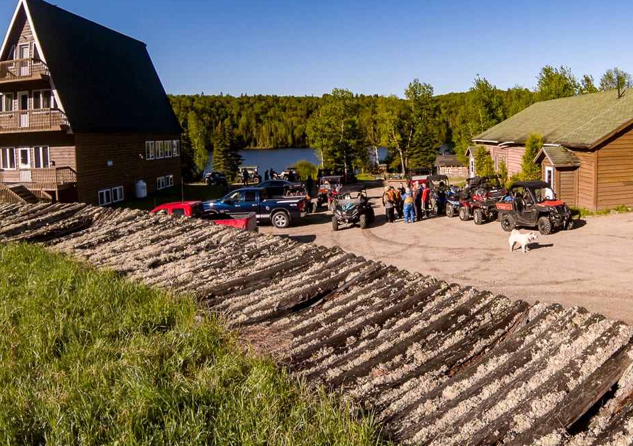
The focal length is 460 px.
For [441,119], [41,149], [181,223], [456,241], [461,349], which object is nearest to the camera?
[461,349]

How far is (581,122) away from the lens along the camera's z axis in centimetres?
2645

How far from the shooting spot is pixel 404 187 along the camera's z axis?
2678 centimetres

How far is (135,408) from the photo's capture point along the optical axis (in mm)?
3848

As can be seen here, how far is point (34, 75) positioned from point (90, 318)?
27137 millimetres

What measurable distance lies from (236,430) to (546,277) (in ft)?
39.4

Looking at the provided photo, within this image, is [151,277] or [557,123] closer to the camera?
[151,277]

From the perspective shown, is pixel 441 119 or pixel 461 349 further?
pixel 441 119

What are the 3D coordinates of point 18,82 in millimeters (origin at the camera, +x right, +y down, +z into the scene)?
(-17059, -8355, 28467)

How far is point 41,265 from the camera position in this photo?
27.6ft

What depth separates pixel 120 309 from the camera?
6.07 m

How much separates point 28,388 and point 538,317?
4.47 meters

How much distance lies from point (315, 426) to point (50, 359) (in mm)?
3232

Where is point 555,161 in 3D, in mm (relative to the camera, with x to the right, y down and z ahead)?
(13092, -3322, 23446)

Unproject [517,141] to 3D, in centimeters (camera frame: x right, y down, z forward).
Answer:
(1383, -558, 2961)

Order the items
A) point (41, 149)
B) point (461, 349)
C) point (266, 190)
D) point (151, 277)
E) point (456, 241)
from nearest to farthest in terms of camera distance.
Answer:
point (461, 349) < point (151, 277) < point (456, 241) < point (266, 190) < point (41, 149)

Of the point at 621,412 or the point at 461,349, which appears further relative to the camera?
the point at 461,349

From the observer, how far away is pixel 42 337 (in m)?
5.62

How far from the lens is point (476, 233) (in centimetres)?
1987

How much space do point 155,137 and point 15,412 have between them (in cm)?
3278

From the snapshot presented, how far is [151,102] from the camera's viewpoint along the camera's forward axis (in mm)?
35605

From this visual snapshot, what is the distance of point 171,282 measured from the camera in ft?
22.4

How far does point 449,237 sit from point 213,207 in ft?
38.1
